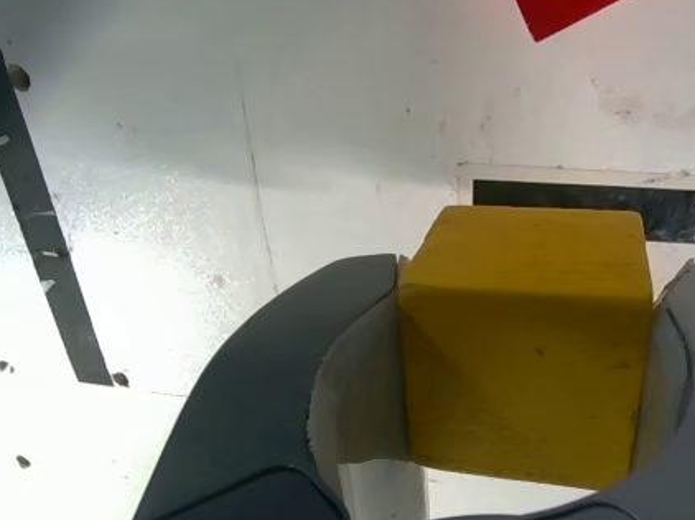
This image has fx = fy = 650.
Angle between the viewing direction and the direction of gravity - 31°
